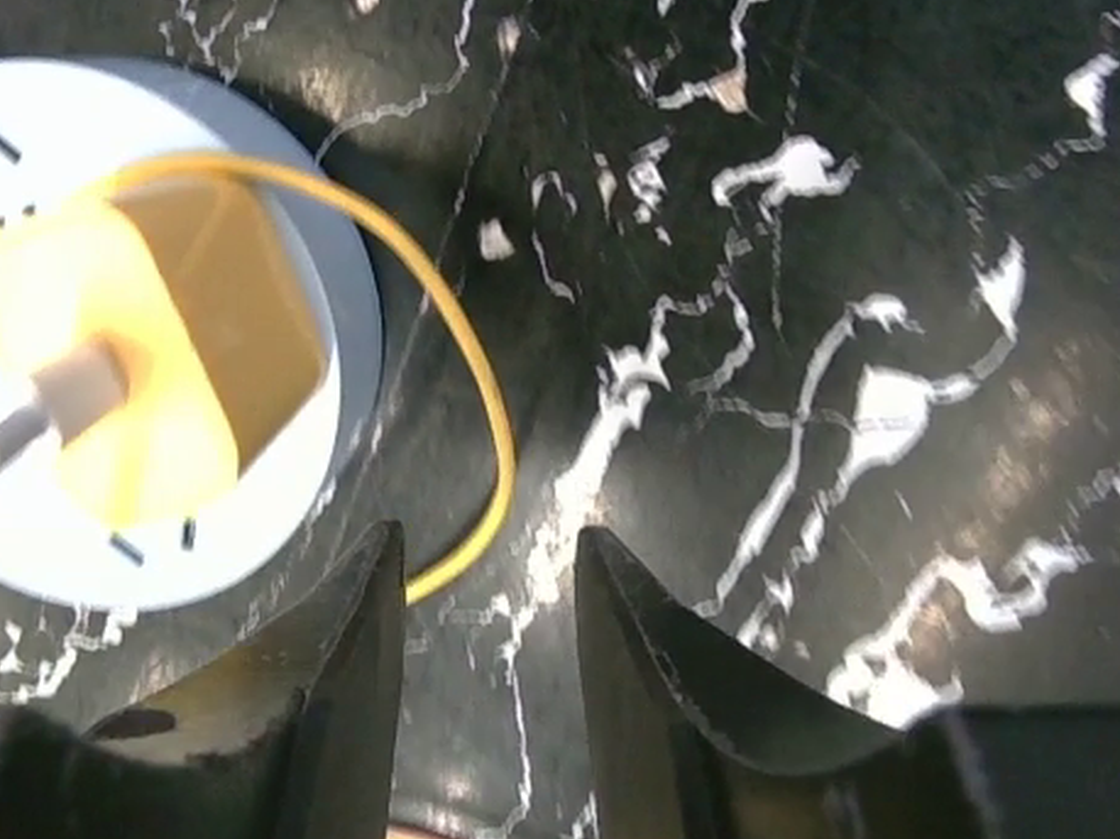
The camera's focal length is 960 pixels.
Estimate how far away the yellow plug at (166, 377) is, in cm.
12.0
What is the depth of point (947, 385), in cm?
17.4
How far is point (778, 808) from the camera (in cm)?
4.4
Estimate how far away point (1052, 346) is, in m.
0.169
